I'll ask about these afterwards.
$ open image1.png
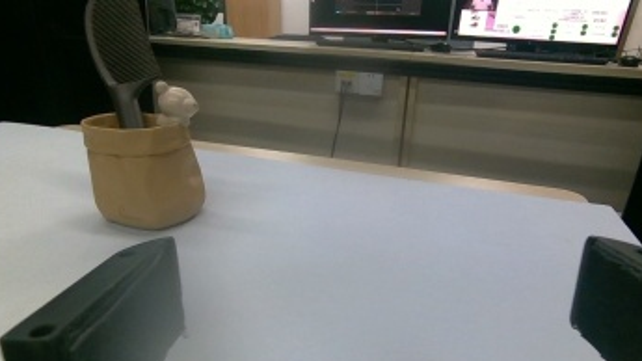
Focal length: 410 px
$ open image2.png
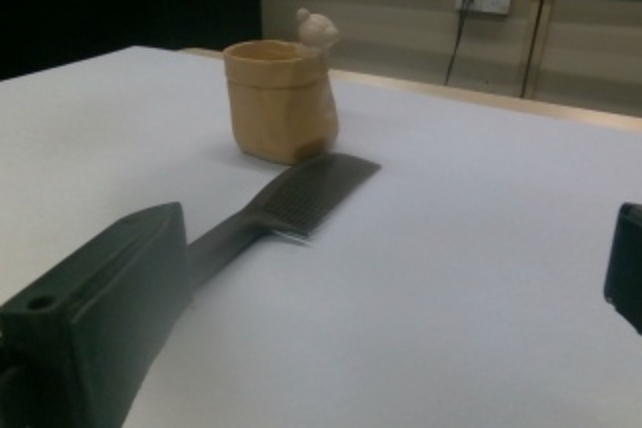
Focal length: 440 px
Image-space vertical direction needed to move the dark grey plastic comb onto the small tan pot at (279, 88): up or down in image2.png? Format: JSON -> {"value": "up"}
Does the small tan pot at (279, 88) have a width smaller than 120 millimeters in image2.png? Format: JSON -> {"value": true}
